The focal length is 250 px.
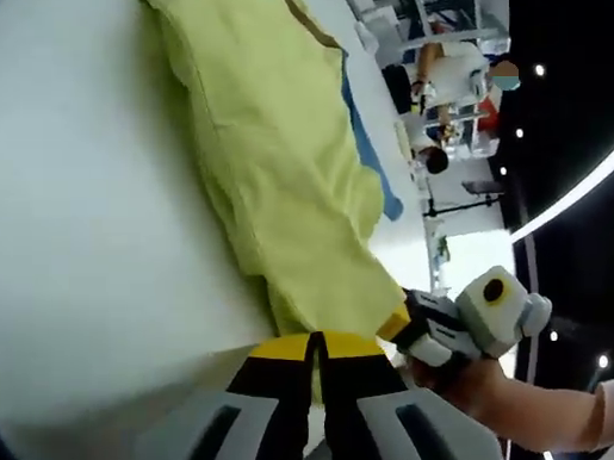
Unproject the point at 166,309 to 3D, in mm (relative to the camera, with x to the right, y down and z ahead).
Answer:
(-53, 30, 82)

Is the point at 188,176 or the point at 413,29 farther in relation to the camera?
the point at 413,29

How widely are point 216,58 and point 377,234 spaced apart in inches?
12.70

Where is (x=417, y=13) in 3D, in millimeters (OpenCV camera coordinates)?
(1149, -2309, 1759)

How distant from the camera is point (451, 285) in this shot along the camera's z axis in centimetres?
483.5

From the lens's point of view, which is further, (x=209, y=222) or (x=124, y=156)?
(x=209, y=222)

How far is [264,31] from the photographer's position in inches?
6.01

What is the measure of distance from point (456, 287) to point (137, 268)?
5905 mm

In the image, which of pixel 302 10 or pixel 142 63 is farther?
pixel 302 10

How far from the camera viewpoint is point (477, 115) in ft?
8.854

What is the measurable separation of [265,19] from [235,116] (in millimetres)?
123

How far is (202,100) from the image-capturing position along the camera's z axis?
9.8 cm

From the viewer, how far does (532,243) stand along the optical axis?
355.9cm

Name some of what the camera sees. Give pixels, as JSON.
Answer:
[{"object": "white table", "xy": [67, 229]}]

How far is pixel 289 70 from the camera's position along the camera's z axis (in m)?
0.182

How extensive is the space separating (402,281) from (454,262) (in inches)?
210.41

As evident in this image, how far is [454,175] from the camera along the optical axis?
4.723m

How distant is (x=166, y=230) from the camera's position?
87 millimetres
